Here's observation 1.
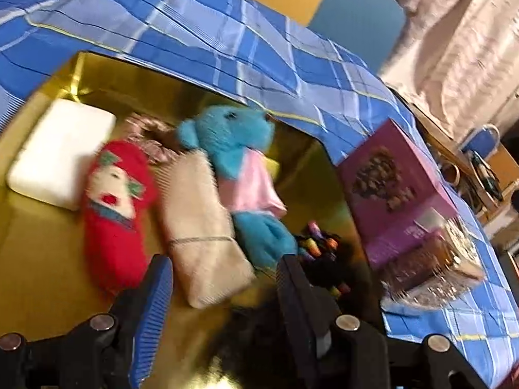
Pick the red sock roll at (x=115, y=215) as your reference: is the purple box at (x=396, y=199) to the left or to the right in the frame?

Right.

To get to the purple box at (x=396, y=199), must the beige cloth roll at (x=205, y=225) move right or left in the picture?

Right.

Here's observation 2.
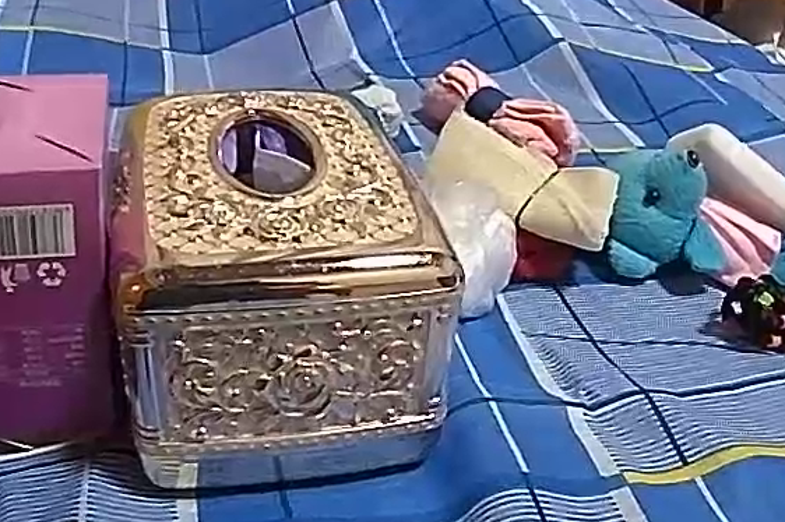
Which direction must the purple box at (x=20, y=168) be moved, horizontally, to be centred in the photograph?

Right.

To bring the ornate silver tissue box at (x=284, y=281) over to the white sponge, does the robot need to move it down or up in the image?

Up.

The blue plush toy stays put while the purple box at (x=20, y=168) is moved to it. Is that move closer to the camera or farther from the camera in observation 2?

Farther.

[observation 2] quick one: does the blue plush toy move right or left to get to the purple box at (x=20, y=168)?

Left.

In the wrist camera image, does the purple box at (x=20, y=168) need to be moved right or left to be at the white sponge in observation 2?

Right.

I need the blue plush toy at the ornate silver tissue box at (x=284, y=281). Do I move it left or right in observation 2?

Left.

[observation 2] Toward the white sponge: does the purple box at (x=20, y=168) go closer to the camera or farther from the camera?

Farther.

